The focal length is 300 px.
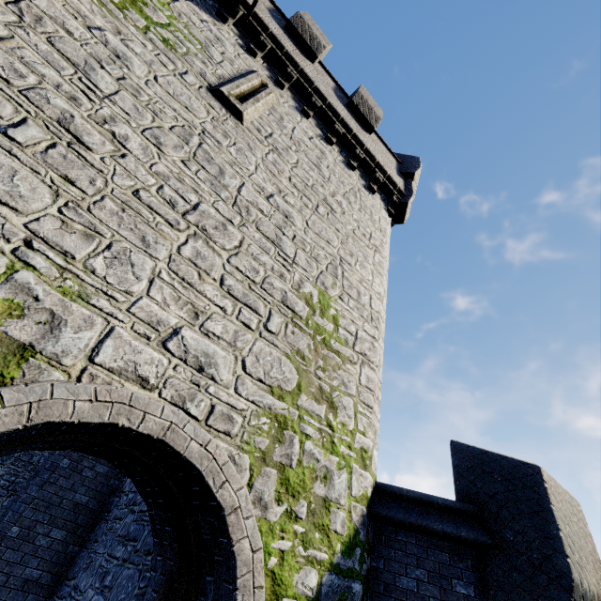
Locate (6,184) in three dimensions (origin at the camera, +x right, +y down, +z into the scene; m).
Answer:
(-2.81, -1.11, 2.87)

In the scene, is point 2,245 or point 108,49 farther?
point 108,49

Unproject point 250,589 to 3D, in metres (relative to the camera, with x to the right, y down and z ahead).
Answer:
(-0.45, 2.58, 2.68)

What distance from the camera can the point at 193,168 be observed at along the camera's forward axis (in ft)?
15.4

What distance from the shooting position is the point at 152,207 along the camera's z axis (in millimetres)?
3869

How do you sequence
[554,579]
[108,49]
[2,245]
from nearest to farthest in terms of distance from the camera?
[2,245] → [554,579] → [108,49]

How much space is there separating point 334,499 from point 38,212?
182 inches

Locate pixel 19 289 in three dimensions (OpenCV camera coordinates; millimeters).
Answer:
(-2426, -93, 2592)

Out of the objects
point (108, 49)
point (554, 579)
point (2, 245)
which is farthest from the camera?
point (108, 49)

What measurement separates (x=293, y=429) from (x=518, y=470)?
3.26 meters

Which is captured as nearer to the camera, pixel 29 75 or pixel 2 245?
pixel 2 245

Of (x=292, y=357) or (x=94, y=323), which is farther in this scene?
(x=292, y=357)

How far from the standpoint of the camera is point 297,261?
5.45 metres

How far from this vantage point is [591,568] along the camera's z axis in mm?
3701

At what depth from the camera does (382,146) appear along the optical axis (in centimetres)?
1173

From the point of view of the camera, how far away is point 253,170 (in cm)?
575

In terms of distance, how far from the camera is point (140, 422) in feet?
8.73

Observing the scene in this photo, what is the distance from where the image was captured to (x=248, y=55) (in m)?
7.87

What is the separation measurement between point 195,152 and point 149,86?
125 centimetres

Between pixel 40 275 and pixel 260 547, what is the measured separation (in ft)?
10.7

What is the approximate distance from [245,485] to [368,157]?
10.1 metres

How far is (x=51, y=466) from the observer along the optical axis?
7.86 m

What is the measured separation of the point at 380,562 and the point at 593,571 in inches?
101
